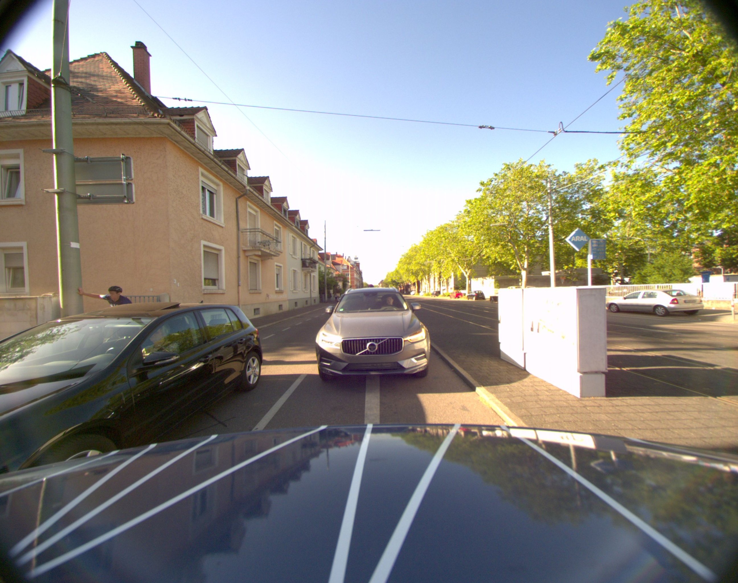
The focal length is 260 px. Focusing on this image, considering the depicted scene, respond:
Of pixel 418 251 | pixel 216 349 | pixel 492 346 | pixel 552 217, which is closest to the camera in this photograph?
pixel 216 349

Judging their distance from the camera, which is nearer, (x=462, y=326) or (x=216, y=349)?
(x=216, y=349)

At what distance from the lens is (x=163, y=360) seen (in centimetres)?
299

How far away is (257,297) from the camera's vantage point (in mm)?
16374

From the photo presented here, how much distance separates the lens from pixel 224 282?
1268 centimetres

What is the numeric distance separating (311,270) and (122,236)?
18.2 metres

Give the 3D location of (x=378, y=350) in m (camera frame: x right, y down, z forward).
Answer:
(0.13, 0.84, 3.86)

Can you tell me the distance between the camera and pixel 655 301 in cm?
1399

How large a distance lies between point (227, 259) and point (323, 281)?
25740 mm

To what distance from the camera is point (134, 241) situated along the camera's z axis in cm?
920

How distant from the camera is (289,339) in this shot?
973cm

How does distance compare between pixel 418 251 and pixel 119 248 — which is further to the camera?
pixel 418 251

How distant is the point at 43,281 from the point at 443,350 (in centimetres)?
1395

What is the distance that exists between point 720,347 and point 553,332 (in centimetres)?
639

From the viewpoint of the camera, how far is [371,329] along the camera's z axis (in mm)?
4326

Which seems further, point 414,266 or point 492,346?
point 414,266

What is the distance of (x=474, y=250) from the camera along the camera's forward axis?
35.8 metres

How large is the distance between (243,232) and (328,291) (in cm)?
2573

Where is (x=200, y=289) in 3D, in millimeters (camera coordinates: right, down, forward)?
(-7168, -229, 10954)

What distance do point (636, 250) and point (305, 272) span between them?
170ft

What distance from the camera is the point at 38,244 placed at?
920 cm

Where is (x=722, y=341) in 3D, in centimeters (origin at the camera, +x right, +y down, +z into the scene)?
(932, 125, 685)

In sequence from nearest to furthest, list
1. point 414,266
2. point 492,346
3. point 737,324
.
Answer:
point 492,346 → point 737,324 → point 414,266
